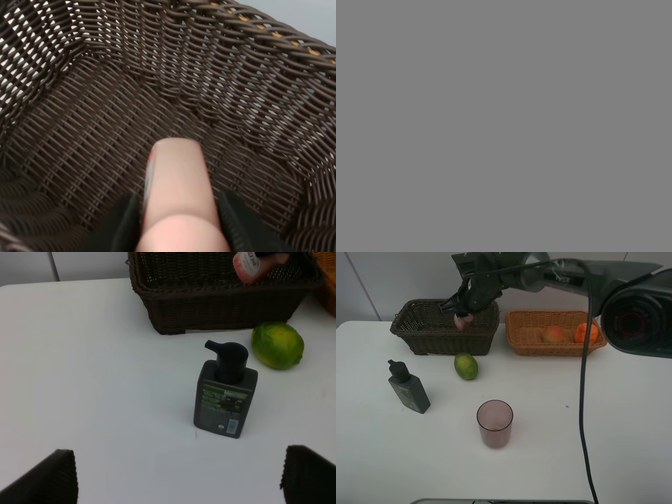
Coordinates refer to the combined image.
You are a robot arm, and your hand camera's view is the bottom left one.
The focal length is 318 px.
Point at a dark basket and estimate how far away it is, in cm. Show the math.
Location: (220, 310)
Edge pixels: (136, 293), (307, 293)
Span in the image = 307 - 136 = 171 px
Actual span: about 26.1 cm
Depth = focal length * actual span / span in the image = 318 * 26.1 / 171 = 48.5 cm
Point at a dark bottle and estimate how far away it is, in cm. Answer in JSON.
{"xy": [226, 394], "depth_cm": 35.3}
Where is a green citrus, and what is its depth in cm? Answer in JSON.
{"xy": [277, 345], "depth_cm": 46.1}
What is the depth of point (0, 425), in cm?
42.1
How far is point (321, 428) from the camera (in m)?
0.424
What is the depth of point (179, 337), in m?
0.535
